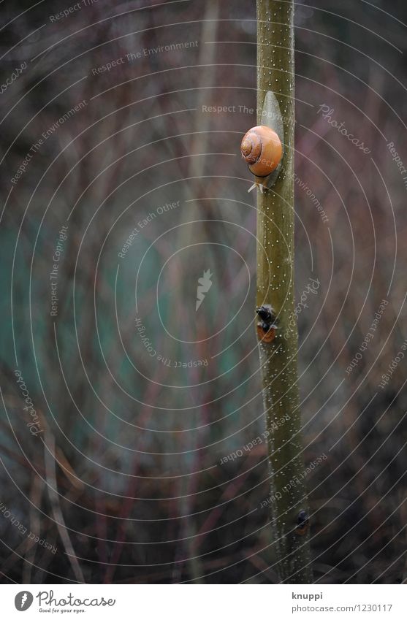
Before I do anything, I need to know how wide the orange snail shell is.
My estimate is 2.0 centimetres.
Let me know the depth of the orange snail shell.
Depth: 37.8 centimetres.
